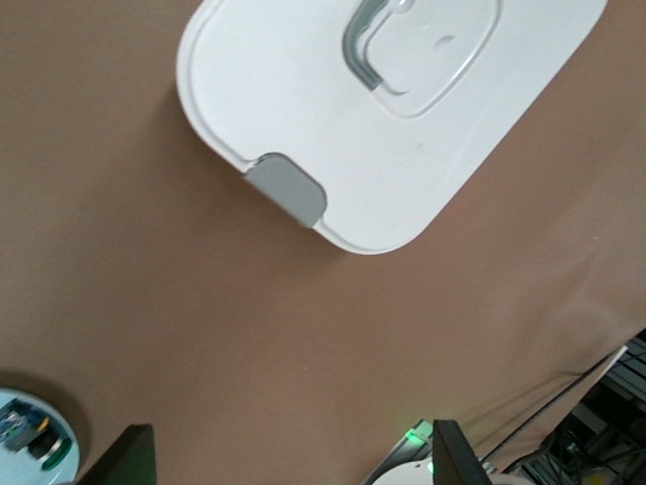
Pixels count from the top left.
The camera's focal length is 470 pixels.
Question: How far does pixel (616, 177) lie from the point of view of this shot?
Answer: Maybe 645 mm.

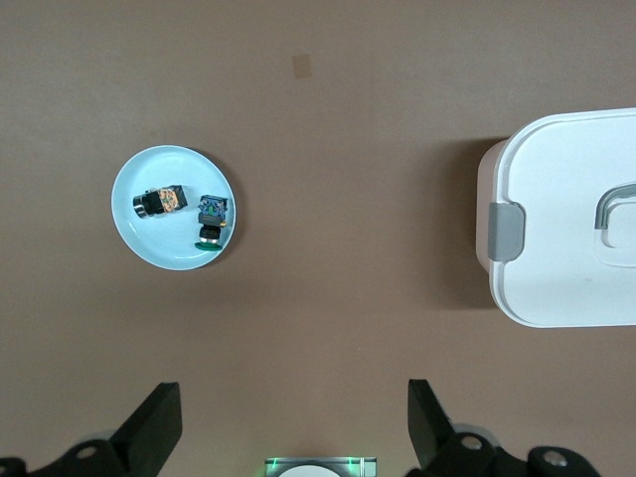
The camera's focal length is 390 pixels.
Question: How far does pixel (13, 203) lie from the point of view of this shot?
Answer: Maybe 586 mm.

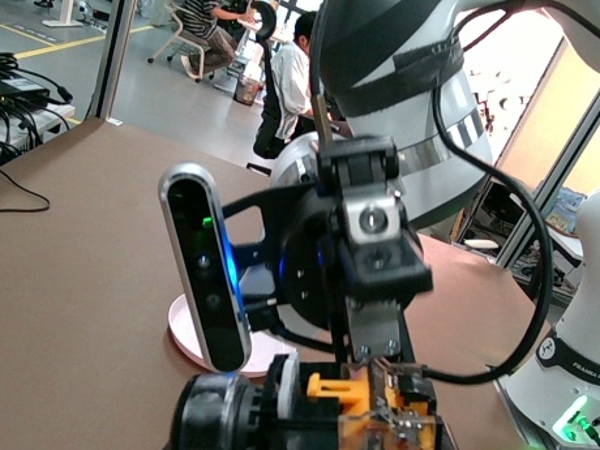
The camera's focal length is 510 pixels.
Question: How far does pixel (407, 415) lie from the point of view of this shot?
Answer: Maybe 120 mm.

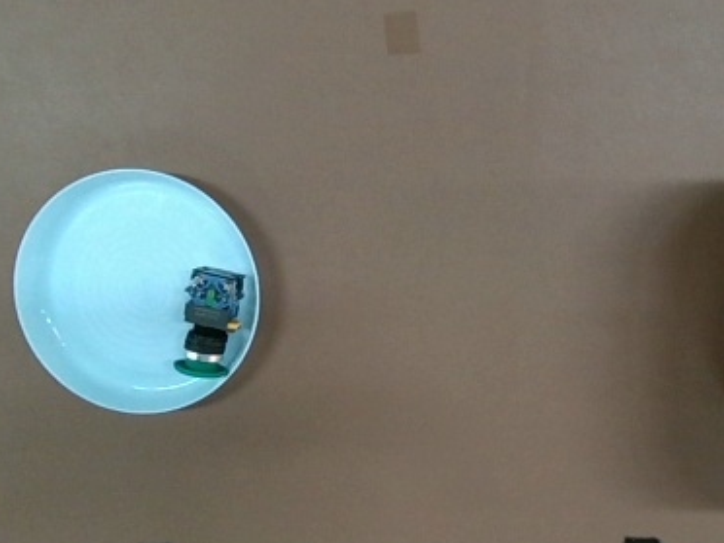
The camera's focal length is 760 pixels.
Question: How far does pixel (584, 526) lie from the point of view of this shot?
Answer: Maybe 573 mm.

